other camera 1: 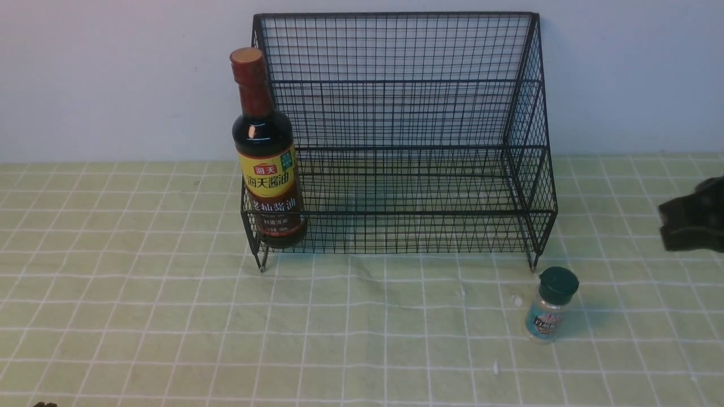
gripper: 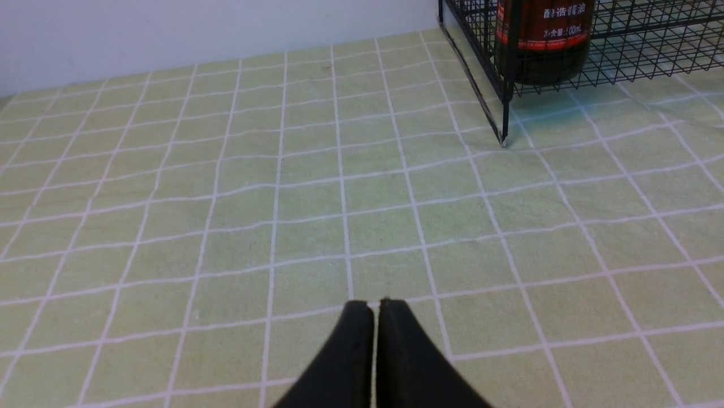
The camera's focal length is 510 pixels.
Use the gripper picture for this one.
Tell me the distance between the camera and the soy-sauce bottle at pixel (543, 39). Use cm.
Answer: 33.4 cm
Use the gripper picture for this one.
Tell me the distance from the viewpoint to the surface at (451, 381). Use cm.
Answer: 8.1 cm
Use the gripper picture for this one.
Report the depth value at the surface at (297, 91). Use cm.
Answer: 49.1 cm
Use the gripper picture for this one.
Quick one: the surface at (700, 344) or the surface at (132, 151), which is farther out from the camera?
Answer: The surface at (132, 151)
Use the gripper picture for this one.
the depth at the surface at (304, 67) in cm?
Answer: 52.8 cm
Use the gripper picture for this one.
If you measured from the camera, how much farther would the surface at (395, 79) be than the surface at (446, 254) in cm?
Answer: 17.1 cm
